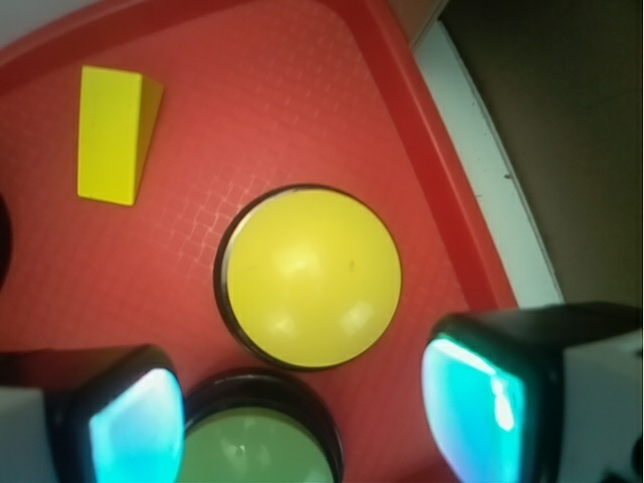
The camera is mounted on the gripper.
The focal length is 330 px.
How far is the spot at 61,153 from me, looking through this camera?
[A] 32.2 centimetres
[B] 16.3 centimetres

B

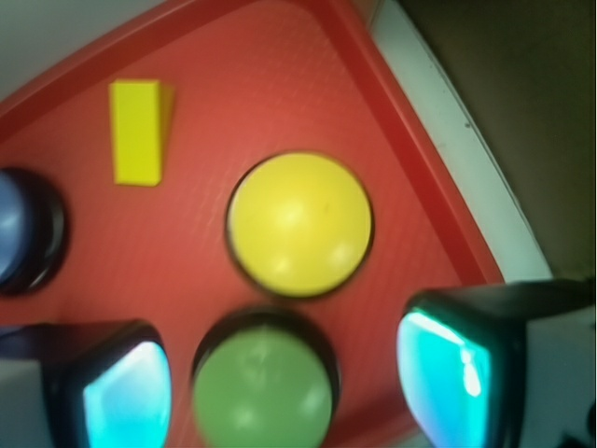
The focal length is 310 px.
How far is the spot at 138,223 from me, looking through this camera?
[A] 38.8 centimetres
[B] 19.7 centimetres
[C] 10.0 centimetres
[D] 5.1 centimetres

B

